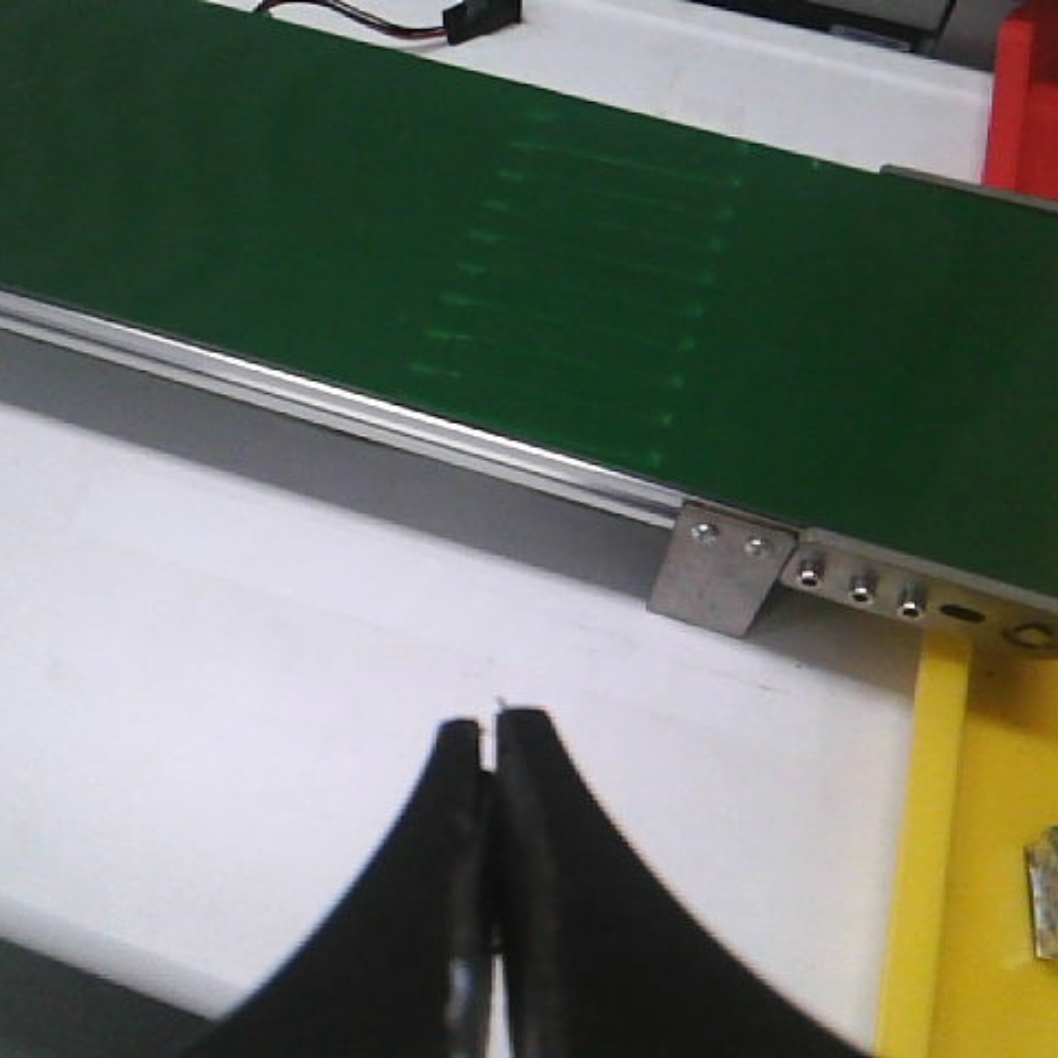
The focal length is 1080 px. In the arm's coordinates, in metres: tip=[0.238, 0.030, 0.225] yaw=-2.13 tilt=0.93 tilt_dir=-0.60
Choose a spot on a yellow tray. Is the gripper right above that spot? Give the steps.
Yellow tray: pixel (1012, 759)
Where the gripper would land: (475, 1052)
Gap right in the picture: about 0.169 m
Gap up in the picture: about 0.081 m
Picture right, in the arm's axes = (cos(yaw), sin(yaw)) = (cos(-2.13), sin(-2.13)) = (-0.531, -0.848)
Picture up, in the arm's axes = (-sin(yaw), cos(yaw)) = (0.848, -0.531)
Move = gap right * picture right + gap up * picture up = 0.169 * (-0.531, -0.848) + 0.081 * (0.848, -0.531) = (-0.021, -0.186) m
Target = tip + move = (0.238, 0.030) + (-0.021, -0.186) = (0.217, -0.156) m
Length of the move = sqrt((-0.021)^2 + (-0.186)^2) = 0.187 m
Lined up (within 0.02 m)? 0.187 >= 0.02, so no
